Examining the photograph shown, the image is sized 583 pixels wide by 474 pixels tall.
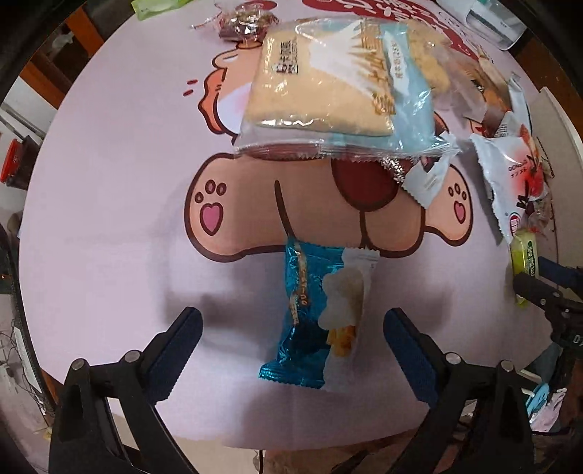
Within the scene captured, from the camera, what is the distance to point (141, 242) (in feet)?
0.39

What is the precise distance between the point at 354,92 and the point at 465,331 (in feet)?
0.58

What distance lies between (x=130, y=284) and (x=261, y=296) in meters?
0.09

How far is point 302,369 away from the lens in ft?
0.33

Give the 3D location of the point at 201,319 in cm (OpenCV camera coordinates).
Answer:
(-4.6, 3.8, 10.7)

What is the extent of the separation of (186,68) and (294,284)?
0.21 metres

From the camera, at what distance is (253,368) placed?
11.2 centimetres

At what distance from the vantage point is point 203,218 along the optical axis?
0.399 feet

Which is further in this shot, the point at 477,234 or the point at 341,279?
the point at 477,234

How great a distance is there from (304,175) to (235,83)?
98mm

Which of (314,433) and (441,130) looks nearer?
(314,433)

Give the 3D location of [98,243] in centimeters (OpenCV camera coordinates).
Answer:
(-13.7, -0.3, 11.8)

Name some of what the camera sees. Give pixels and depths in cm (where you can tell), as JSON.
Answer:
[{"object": "blue foil snack packet", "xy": [313, 317], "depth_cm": 9.7}, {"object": "pale mat", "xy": [109, 218], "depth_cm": 12.0}, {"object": "big pink mat", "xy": [109, 153], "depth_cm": 12.7}, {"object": "white machine", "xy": [489, 18]}]

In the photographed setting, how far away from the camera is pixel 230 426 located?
106 millimetres

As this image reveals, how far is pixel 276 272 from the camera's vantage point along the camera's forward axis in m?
0.12

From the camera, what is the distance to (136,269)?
0.384 feet

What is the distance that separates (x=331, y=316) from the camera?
0.10m
